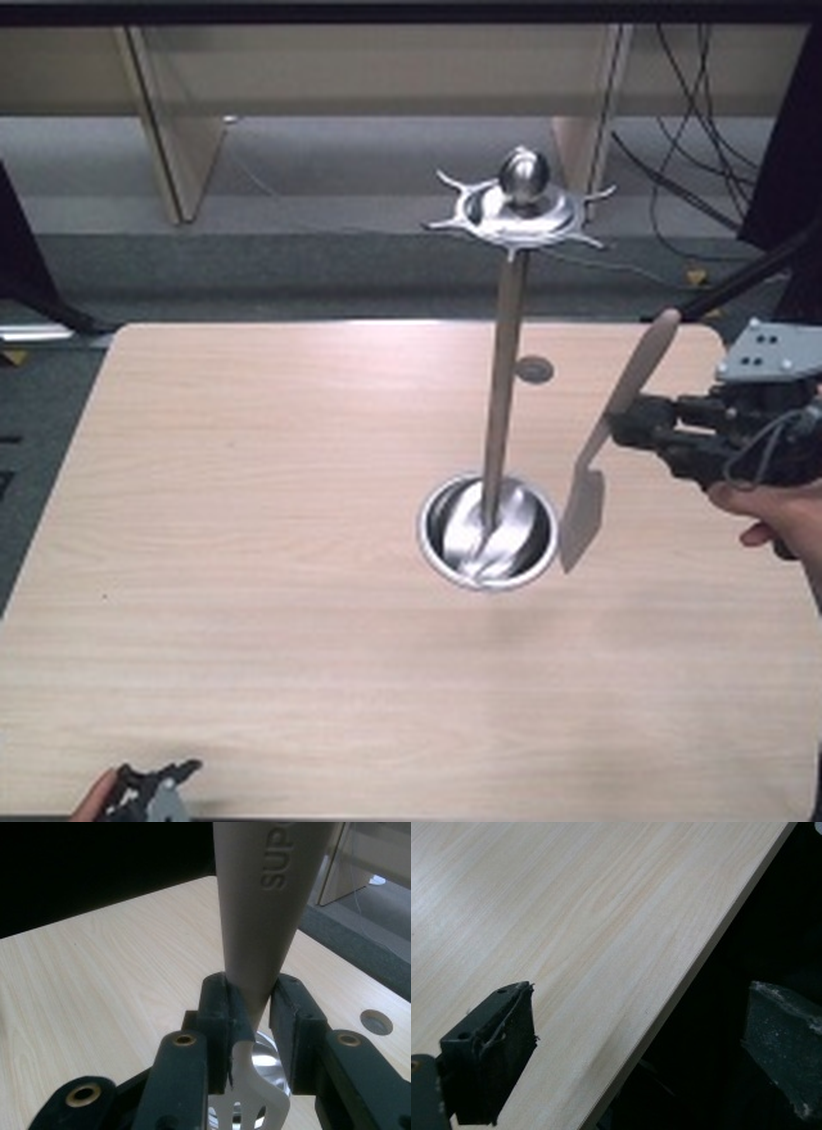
Operator: Estimate depth: the slotted white blade at (x=247, y=1097).
A) 6.4 centimeters
B) 9.4 centimeters
Robot: B
Operator: the depth at the handle at (x=268, y=899)?
A) 3.8 centimeters
B) 2.3 centimeters
C) 6.2 centimeters
Robot: C
Operator: Tell me how far it is between the handle at (x=268, y=899) and the surface at (x=159, y=970).
A) 20.8 centimeters
B) 44.5 centimeters
C) 9.7 centimeters
D) 4.5 centimeters
Robot: B
Operator: Depth reading at the surface at (x=18, y=1014)?
A) 43.3 centimeters
B) 22.7 centimeters
Robot: A
Operator: How far does the camera sit from the surface at (x=279, y=981)?
A) 5.1 centimeters
B) 17.4 centimeters
C) 9.4 centimeters
D) 2.7 centimeters
Robot: C
Operator: what is distance of the surface at (x=99, y=1028) to the camera
A) 84.8 centimeters
B) 41.5 centimeters
Robot: B
Operator: Depth ordering question: the surface at (x=330, y=962) in front of the surface at (x=41, y=1019) relative to the camera?
A) No
B) Yes
Robot: A
Operator: Is distance camera to the surface at (x=313, y=1019) smaller than 3 centimeters?
A) No
B) Yes
Robot: A
